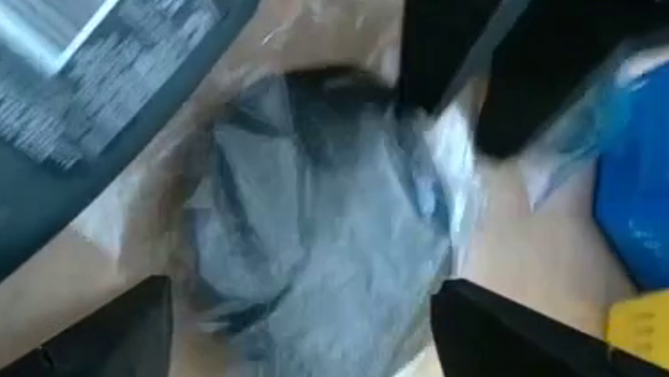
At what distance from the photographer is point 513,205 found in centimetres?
23.1

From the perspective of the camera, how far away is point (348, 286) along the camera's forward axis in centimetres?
11.9

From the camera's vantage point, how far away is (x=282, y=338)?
10.9 cm

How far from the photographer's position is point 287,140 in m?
0.114

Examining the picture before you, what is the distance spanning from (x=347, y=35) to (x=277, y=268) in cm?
7.9

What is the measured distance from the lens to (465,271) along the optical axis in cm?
19.2

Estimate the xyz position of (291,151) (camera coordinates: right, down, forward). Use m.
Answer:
(-0.009, -0.007, 0.114)

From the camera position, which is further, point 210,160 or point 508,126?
point 508,126

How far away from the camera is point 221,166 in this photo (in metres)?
0.107

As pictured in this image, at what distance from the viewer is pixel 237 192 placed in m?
0.106

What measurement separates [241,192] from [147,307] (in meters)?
0.029

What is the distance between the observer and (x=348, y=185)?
0.121 metres

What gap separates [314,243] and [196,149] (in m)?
0.030

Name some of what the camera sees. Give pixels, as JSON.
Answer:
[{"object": "dark bottle", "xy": [26, 70]}]

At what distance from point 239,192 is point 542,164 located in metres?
0.182

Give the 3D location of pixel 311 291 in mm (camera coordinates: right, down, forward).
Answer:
(-5, 20, 113)

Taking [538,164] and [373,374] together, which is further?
[538,164]

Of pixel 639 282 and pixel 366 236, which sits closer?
pixel 366 236
